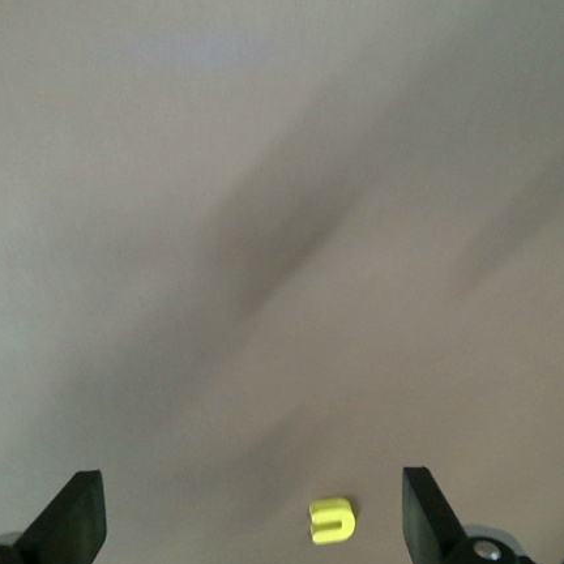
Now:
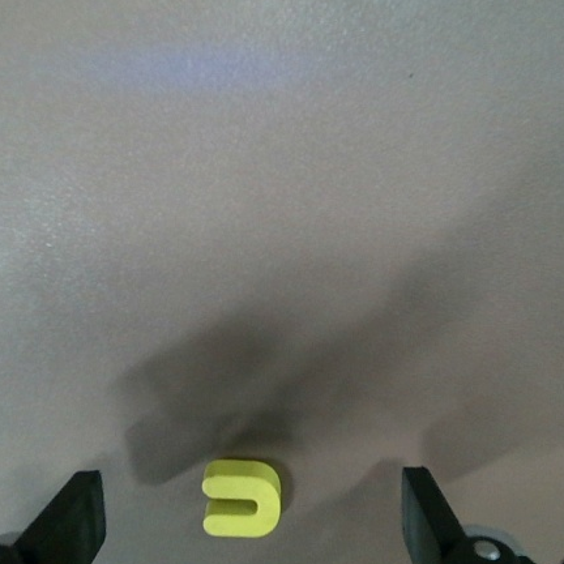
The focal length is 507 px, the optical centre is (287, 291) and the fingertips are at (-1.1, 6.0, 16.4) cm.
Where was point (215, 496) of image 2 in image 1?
[319, 522]
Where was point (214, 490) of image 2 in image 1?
[318, 518]
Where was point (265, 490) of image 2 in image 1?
[346, 513]
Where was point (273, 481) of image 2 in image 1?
[349, 507]
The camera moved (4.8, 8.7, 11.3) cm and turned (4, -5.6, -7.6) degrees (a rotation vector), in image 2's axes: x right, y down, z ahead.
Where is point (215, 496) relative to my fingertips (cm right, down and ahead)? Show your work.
In image 1: (319, 522)
Lens distortion: small
Without the rotation = (319, 522) rotated by (-4, 5.6, 7.6) degrees = (336, 574)
Parallax in x = 336 - 215 = 121 px
Pixels from centre = 336 - 287 = 49 px
Depth = (focal length × move right - pixels from centre × move ahead) / parallax = (507 × 4.8 - 49 × 11.3) / 121 = (2433.6 - 553.7) / 121 = 1879.9 / 121 = 15.5 cm
Right of the camera = (x - centre x) × depth / focal length = (215 - 287) × 15.5 / 507 = -2.2 cm
Down from the camera = (y - centre y) × depth / focal length = (496 - 291) × 15.5 / 507 = 6.3 cm
Offset = (right, down, depth) - fingertips = (-2.2, 6.3, 15.5) - (-1.1, 6.0, 16.4) = (-1.1, 0.3, -0.9) cm
Between the fingers? yes
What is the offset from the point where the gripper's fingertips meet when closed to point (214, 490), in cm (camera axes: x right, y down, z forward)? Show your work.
In image 1: (318, 518)
Lens distortion: small
Without the rotation = (318, 518) rotated by (-4, 5.6, 7.6) degrees = (336, 570)
Parallax in x = 336 - 214 = 122 px
Pixels from centre = 336 - 287 = 49 px
Depth = (focal length × move right - pixels from centre × move ahead) / parallax = (507 × 4.8 - 49 × 11.3) / 122 = (2433.6 - 553.7) / 122 = 1879.9 / 122 = 15.4 cm
Right of the camera = (x - centre x) × depth / focal length = (214 - 287) × 15.4 / 507 = -2.2 cm
Down from the camera = (y - centre y) × depth / focal length = (490 - 291) × 15.4 / 507 = 6.0 cm
Offset = (right, down, depth) - fingertips = (-2.2, 6.0, 15.4) - (-1.1, 6.0, 16.4) = (-1.1, 0.0, -1.0) cm
Between the fingers? yes
